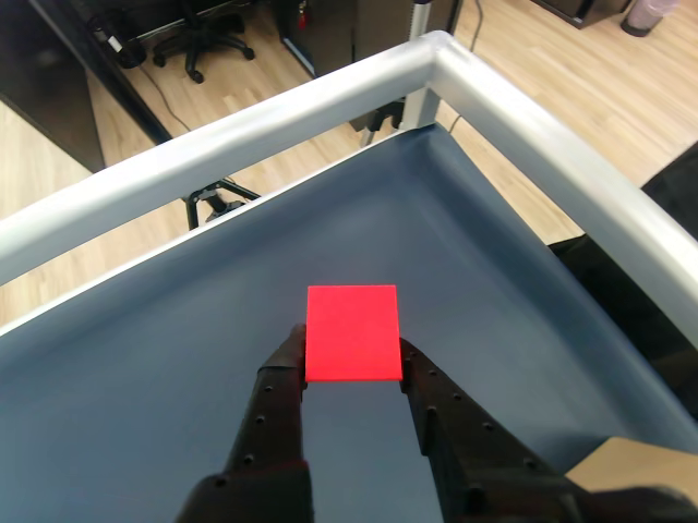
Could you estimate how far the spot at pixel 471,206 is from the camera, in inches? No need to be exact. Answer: It's about 11 inches away.
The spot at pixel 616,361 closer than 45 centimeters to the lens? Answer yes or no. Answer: Yes.
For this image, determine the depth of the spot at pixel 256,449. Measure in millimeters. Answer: The spot at pixel 256,449 sits about 70 millimeters away.
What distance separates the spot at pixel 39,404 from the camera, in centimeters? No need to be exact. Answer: Close to 22 centimeters.
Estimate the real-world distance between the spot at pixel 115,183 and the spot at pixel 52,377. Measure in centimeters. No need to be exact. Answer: Around 19 centimeters, point to point.
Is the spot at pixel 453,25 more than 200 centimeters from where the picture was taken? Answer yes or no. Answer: No.
